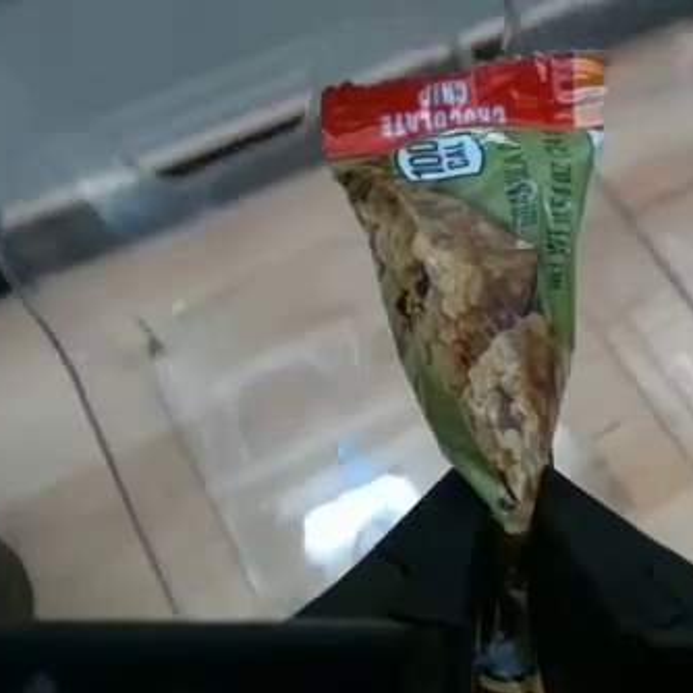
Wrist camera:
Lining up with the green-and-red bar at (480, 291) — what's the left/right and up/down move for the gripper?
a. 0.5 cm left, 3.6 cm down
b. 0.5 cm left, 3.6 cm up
b
